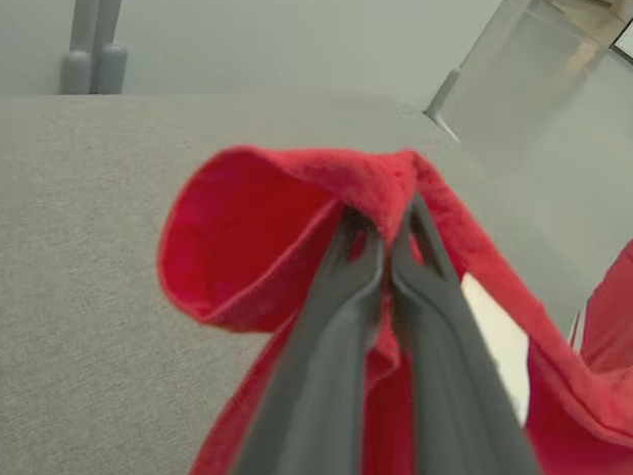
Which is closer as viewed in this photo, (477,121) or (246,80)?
(246,80)

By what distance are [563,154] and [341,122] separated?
1731 millimetres

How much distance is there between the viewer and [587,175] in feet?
6.611

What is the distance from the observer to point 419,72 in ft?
4.011

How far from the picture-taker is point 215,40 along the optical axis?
0.846m

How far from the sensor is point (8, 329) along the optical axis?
31.6 centimetres

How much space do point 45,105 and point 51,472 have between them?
0.310 m

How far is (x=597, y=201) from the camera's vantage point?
1897mm

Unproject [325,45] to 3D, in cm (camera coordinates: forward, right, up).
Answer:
(98.1, 1.7, 39.0)

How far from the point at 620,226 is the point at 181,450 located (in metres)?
1.979

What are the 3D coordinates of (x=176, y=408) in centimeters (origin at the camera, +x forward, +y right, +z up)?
(32.9, -8.6, -10.4)

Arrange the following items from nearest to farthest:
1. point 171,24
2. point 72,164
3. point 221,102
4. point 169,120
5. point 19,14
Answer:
point 72,164
point 169,120
point 221,102
point 19,14
point 171,24

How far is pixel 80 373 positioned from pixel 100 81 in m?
0.596

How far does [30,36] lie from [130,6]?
0.140 m

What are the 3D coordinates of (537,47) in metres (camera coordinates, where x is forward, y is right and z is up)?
(2.862, 1.365, 1.169)

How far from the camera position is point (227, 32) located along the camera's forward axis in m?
0.843

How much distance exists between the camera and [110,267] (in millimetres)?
369

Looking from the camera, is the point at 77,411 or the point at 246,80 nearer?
the point at 77,411

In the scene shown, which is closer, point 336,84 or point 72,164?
point 72,164

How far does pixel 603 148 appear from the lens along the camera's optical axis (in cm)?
225.3

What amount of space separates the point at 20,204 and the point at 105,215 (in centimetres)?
5.6

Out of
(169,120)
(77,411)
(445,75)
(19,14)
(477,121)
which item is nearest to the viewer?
(77,411)

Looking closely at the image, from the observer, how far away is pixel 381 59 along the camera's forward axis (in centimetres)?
111.2
